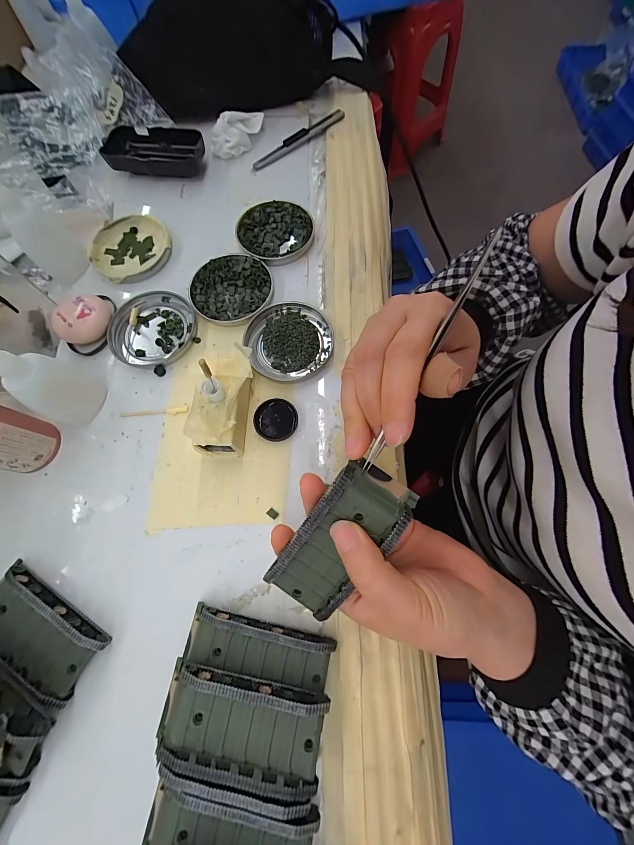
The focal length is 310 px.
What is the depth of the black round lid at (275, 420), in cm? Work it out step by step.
Opposite edges: (253, 420), (298, 420)
Real span ≈ 3.8 cm
Span in the image = 298 − 253 = 45 px
Depth = focal length × real span ÷ span in the image = 310 × 3.8 ÷ 45 = 26.2 cm
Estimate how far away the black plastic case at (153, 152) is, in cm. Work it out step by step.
Opposite edges: (100, 149), (204, 154)
Real span ≈ 12.0 cm
Span in the image = √((204 − 100)² + (154 − 149)²) = 104 px
Depth = focal length × real span ÷ span in the image = 310 × 12.0 ÷ 104 = 35.8 cm
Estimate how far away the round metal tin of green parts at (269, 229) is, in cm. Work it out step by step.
Opposite edges: (235, 232), (314, 232)
Real span ≈ 8.1 cm
Span in the image = 314 − 235 = 79 px
Depth = focal length × real span ÷ span in the image = 310 × 8.1 ÷ 79 = 31.8 cm
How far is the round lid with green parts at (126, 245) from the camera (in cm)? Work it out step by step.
Opposite edges: (90, 248), (172, 248)
Real span ≈ 8.5 cm
Span in the image = 172 − 90 = 82 px
Depth = focal length × real span ÷ span in the image = 310 × 8.5 ÷ 82 = 32.1 cm
